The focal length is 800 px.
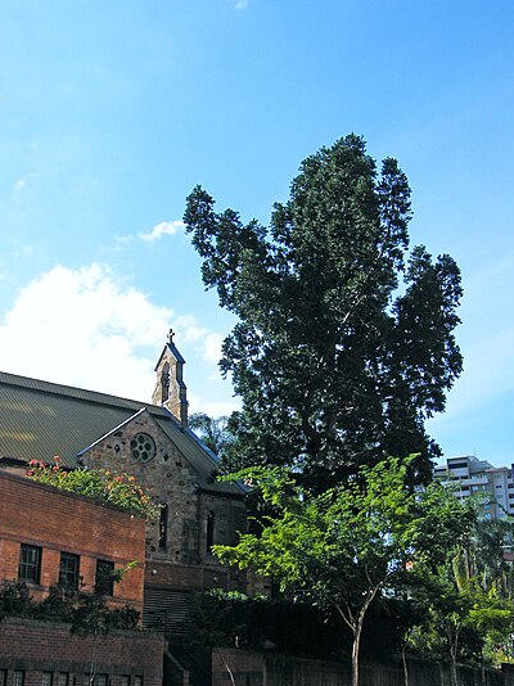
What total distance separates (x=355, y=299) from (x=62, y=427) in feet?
49.4

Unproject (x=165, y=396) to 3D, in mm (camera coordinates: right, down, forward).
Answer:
(-5768, 3348, 49903)

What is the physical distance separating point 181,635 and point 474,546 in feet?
136

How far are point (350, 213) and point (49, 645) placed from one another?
2383cm

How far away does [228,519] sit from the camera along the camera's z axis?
40183mm

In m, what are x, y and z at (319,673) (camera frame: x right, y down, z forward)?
(2.27, 12.02, 28.76)

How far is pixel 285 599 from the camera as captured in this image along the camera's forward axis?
32.5 metres

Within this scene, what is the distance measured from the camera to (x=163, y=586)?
35.1 metres

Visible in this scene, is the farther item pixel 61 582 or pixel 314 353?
pixel 314 353

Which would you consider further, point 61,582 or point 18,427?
point 18,427

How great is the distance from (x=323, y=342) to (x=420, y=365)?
502cm

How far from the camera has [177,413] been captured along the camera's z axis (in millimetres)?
48268

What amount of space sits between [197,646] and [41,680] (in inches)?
312

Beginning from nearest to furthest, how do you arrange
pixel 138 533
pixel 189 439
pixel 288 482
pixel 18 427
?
1. pixel 138 533
2. pixel 288 482
3. pixel 18 427
4. pixel 189 439

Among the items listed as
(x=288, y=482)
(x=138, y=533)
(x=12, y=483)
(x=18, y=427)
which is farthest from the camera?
(x=18, y=427)

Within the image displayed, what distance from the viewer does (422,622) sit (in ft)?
117

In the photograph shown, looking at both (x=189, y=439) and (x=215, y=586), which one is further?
(x=189, y=439)

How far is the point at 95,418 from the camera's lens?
133 feet

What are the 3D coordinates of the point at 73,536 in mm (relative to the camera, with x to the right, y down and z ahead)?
(-4954, 5232, 21458)

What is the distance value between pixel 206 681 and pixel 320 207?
21888mm

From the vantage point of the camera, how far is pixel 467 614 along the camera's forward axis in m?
33.3

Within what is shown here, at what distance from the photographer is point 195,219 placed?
40104 mm

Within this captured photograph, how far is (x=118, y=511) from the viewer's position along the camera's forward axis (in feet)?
76.5
